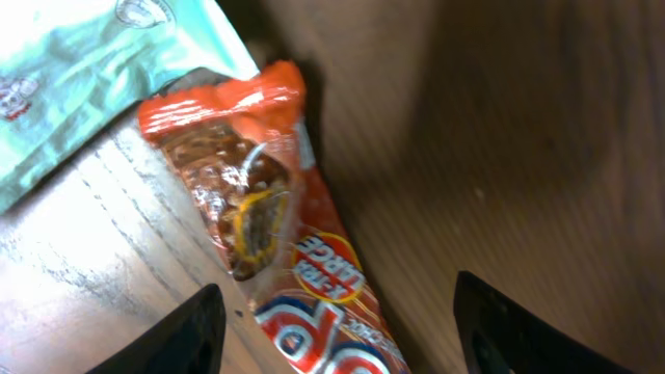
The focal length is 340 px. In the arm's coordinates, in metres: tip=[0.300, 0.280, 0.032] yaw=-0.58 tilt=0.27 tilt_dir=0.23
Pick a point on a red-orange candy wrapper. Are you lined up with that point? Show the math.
Red-orange candy wrapper: pixel (224, 129)
Where the gripper would land: (314, 264)
Error right in the picture ≈ -0.027 m
Error up in the picture ≈ 0.049 m
Picture right, in the arm's axes = (cos(yaw), sin(yaw)) = (cos(-0.58), sin(-0.58)) = (0.836, -0.548)
Picture up, in the arm's axes = (-sin(yaw), cos(yaw)) = (0.548, 0.836)
Move = error right * picture right + error up * picture up = -0.027 * (0.836, -0.548) + 0.049 * (0.548, 0.836) = (0.004, 0.056) m
New position = tip + move = (0.300, 0.280) + (0.004, 0.056) = (0.304, 0.336) m
Distance to move = sqrt(0.004^2 + 0.056^2) = 0.056 m
Lined up (within 0.02 m)? 0.056 >= 0.02, so no
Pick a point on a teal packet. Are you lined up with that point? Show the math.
Teal packet: pixel (94, 52)
Where the gripper would land: (314, 264)
Error right in the picture ≈ -0.055 m
Error up in the picture ≈ 0.068 m
Picture right, in the arm's axes = (cos(yaw), sin(yaw)) = (cos(-0.58), sin(-0.58)) = (0.836, -0.548)
Picture up, in the arm's axes = (-sin(yaw), cos(yaw)) = (0.548, 0.836)
Move = error right * picture right + error up * picture up = -0.055 * (0.836, -0.548) + 0.068 * (0.548, 0.836) = (-0.009, 0.087) m
New position = tip + move = (0.300, 0.280) + (-0.009, 0.087) = (0.291, 0.367) m
Distance to move = sqrt((-0.009)^2 + 0.087^2) = 0.087 m
Lined up (within 0.02 m)? 0.087 >= 0.02, so no
